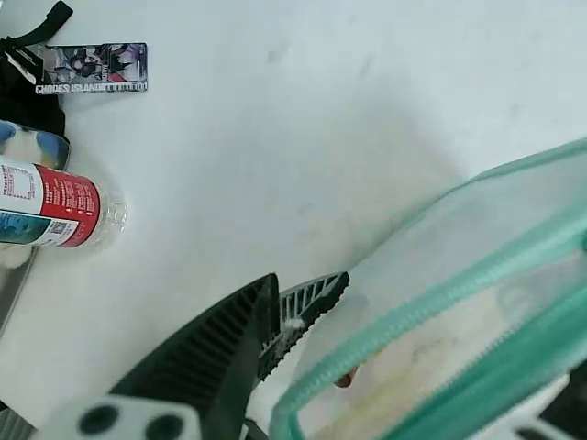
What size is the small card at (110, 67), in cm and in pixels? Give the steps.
Actual span ≈ 9.2 cm
Opposite edges: (45, 69), (146, 67)
Span in pixels = √((146 − 45)² + (69 − 67)²) = 101 px
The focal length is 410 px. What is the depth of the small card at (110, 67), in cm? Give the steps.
Depth = focal length × actual span ÷ span in pixels = 410 × 9.2 ÷ 101 = 37.3 cm
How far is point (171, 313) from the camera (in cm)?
34.9
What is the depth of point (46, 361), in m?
0.381
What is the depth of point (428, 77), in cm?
30.9
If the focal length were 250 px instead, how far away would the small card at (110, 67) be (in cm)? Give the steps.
Depth = focal length × actual span ÷ span in pixels = 250 × 9.2 ÷ 101 = 22.8 cm
